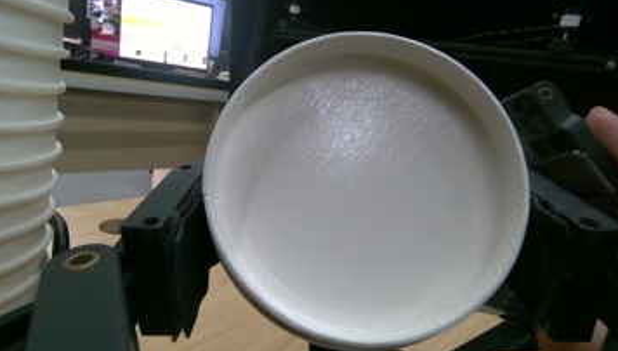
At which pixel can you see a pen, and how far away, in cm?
Pen not found
